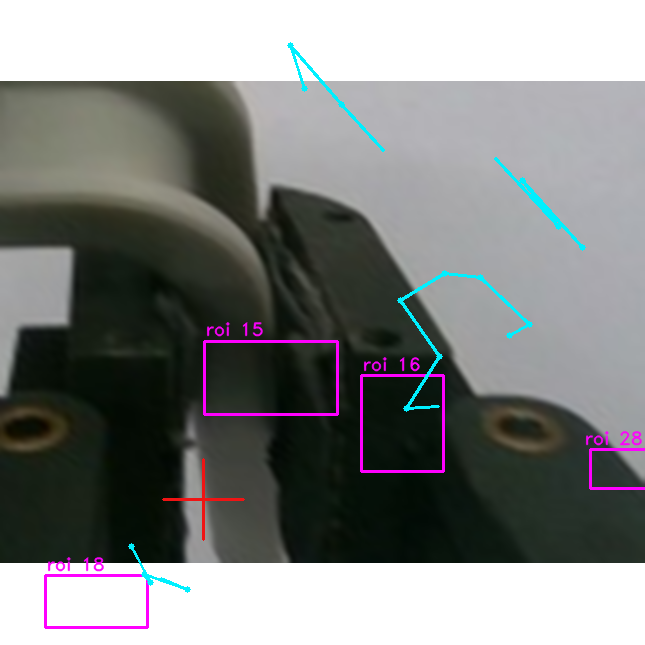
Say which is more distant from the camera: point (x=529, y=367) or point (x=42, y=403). point (x=529, y=367)
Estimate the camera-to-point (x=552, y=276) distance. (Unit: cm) 21.8 centimeters
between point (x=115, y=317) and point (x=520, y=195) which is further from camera point (x=520, y=195)
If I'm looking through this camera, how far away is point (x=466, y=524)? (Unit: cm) 7.1 centimeters
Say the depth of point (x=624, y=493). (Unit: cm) 7.1 centimeters
